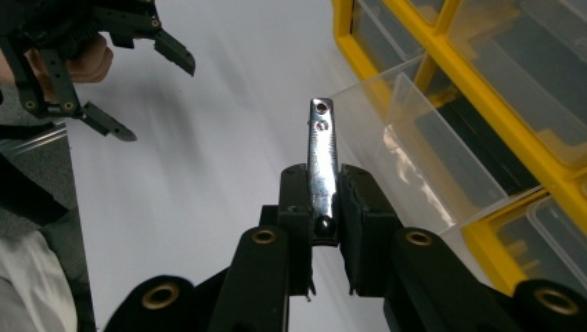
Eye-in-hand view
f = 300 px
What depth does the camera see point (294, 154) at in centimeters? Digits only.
31.9
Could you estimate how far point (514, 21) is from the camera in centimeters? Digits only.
16.1
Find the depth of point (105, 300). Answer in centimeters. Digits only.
27.5
